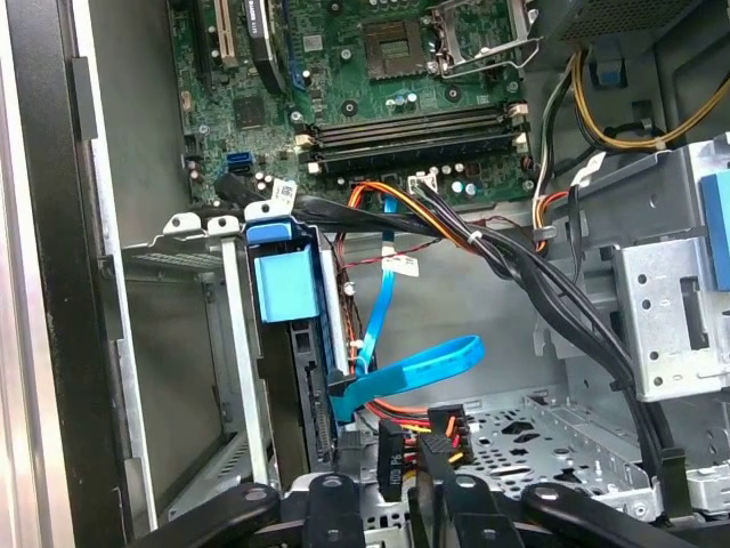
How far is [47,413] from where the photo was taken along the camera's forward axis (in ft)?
1.115

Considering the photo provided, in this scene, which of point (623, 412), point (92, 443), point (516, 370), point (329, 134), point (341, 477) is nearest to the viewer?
point (341, 477)

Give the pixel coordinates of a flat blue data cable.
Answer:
(416, 369)

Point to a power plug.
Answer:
(461,424)

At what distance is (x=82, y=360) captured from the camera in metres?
0.163

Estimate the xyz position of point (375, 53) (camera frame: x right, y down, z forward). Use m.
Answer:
(0.010, -0.164, 0.327)

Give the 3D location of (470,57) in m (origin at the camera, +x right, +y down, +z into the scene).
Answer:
(0.078, -0.160, 0.324)

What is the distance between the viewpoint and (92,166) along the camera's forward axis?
0.171 metres

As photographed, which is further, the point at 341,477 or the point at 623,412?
the point at 623,412

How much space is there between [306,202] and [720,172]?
0.619ft

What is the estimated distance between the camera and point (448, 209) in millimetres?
273

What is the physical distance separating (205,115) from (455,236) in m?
0.203

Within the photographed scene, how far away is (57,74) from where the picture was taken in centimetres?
16.6

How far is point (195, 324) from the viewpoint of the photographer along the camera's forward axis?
1.018ft

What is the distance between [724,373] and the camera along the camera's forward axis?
0.576 ft

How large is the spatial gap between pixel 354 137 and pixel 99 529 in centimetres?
26.2

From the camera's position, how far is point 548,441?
259mm

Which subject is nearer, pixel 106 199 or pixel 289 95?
pixel 106 199

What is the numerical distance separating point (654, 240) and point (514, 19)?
0.190 meters
